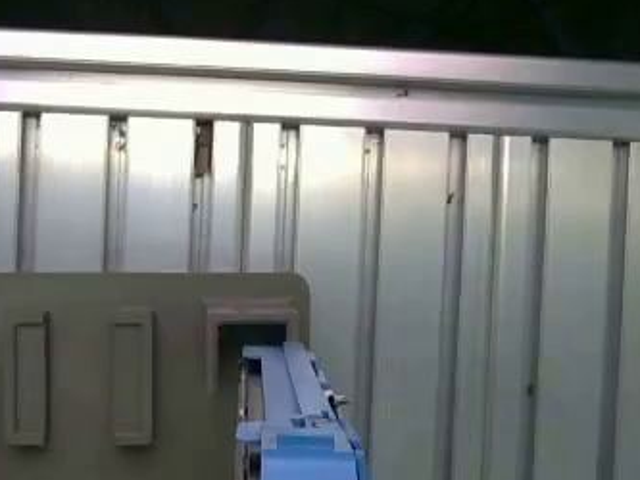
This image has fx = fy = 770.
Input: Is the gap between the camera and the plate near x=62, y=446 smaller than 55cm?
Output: yep
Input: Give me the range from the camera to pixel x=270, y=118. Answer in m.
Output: 0.36m
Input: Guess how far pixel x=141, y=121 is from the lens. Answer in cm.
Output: 35cm
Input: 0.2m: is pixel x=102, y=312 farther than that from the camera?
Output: yep
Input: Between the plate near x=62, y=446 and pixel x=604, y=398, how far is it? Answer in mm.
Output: 256mm
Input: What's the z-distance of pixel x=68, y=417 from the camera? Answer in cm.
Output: 33cm
